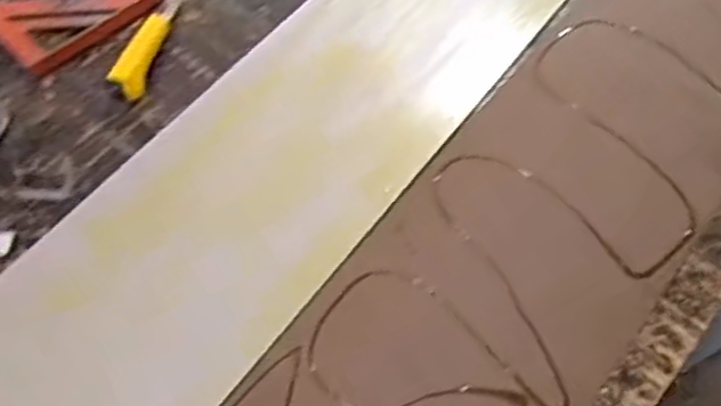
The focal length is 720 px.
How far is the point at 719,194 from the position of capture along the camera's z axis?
2.188 feet

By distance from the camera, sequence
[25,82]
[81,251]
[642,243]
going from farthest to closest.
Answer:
[25,82], [81,251], [642,243]

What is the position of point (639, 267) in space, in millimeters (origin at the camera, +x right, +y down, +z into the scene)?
(249, 58, 630)

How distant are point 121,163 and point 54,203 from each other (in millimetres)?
77

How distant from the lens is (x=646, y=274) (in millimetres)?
628

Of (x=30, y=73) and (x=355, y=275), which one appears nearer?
(x=355, y=275)

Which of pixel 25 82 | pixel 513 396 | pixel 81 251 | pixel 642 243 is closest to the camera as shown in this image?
pixel 513 396

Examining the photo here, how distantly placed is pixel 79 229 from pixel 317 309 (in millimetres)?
270

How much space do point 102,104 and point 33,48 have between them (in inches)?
5.47

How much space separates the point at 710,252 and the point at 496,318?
0.686 ft

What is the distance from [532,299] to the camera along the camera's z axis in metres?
0.61

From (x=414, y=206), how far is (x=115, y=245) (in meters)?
0.31

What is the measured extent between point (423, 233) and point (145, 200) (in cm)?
31.1

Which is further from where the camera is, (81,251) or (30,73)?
(30,73)

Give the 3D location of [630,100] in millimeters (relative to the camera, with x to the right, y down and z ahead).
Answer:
(275, -104, 721)

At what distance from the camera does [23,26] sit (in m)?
0.90

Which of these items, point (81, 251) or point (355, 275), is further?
point (81, 251)

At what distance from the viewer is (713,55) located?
0.74 metres

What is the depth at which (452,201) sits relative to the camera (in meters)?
0.67

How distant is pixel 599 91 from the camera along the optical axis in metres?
0.73

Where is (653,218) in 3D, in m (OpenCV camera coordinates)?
(0.270, 0.014, 0.650)

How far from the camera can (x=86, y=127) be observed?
2.629ft

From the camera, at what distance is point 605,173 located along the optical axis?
67.4 centimetres
